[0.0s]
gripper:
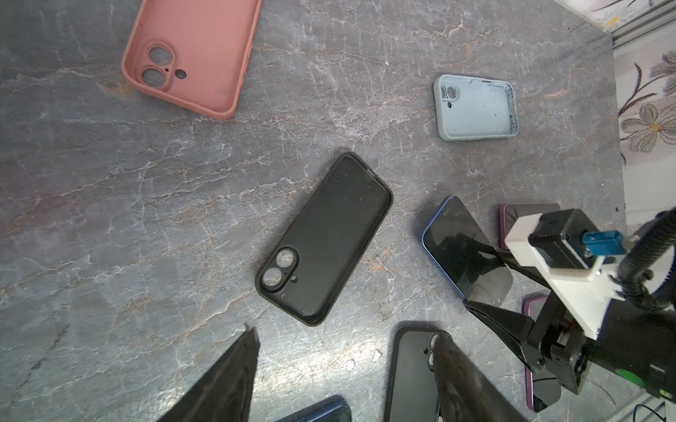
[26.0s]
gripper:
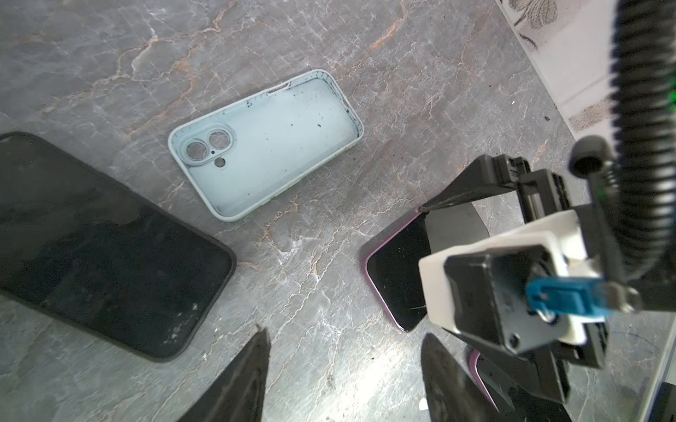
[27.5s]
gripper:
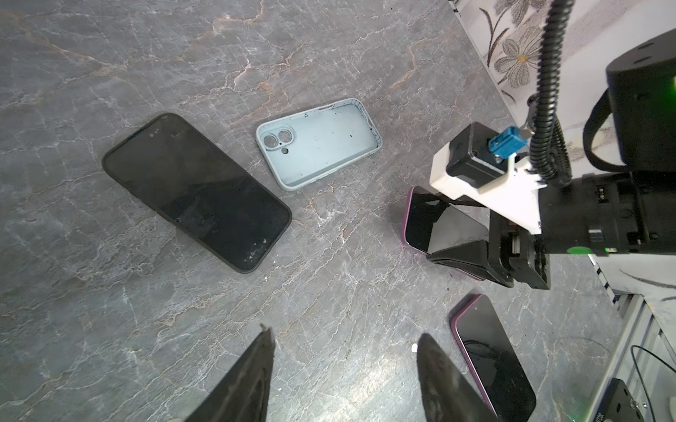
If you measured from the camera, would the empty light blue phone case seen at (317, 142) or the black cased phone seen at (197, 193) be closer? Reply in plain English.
The black cased phone is nearer.
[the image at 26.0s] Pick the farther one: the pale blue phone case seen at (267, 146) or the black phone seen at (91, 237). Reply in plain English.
The pale blue phone case is further away.
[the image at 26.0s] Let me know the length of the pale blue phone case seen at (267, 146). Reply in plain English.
Maybe 154 mm.
